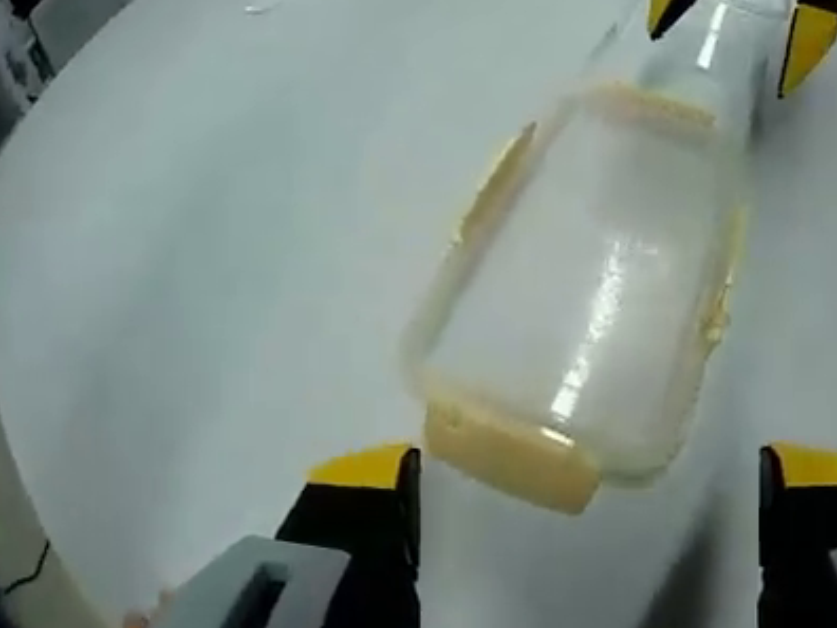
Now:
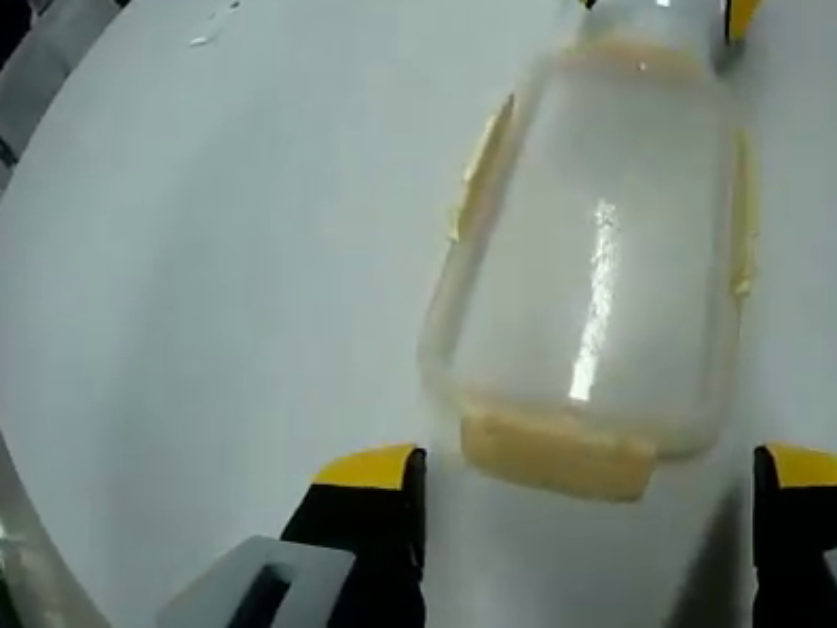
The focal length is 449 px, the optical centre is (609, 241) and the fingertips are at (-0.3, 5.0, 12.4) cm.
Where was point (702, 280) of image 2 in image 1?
[681, 320]
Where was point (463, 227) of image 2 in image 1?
[466, 234]
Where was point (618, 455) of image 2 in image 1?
[567, 467]
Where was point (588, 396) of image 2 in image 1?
[549, 407]
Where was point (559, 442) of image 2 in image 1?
[513, 446]
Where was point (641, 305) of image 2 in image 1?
[618, 335]
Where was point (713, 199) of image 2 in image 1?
[705, 250]
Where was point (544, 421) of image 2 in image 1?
[502, 423]
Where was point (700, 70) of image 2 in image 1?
[720, 131]
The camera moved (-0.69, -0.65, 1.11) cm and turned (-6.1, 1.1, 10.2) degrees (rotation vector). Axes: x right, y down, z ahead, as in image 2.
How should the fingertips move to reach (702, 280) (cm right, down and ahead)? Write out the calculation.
Same point in image 1: (681, 320)
Lens distortion: small
Without the rotation = (681, 320) rotated by (6.1, -1.1, -10.2) degrees = (680, 259)
Disparity in x = 680 - 702 = -22 px
Pixels from centre = 680 - 609 = 71 px
Depth = (focal length * move right - pixels from centre * move ahead) / disparity = (449 * (-0.69) - 71 * 1.11) / (-22) = (-309.81 - 78.81) / (-22) = -388.62 / (-22) = 17.7 cm
Right of the camera = (x - centre x) * depth / focal length = (702 - 609) * 17.7 / 449 = 3.7 cm
Down from the camera = (y - centre y) * depth / focal length = (280 - 241) * 17.7 / 449 = 1.5 cm
From the fingertips = (right, down, depth) - fingertips = (3.7, 1.5, 17.7) - (-0.3, 5.0, 12.4) = (4.0, -3.5, 5.3) cm
Between the fingers? no
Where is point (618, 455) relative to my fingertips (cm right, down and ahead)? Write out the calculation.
Same point in image 1: (567, 467)
Lens distortion: too large to triangulate
Estimated depth ≈ 13.3 cm
Right of the camera ≈ 0.3 cm
Down from the camera ≈ 6.9 cm
From the fingertips = (right, down, depth) - fingertips = (0.3, 6.9, 13.3) - (-0.3, 5.0, 12.4) = (0.6, 1.9, 0.9) cm
Between the fingers? no
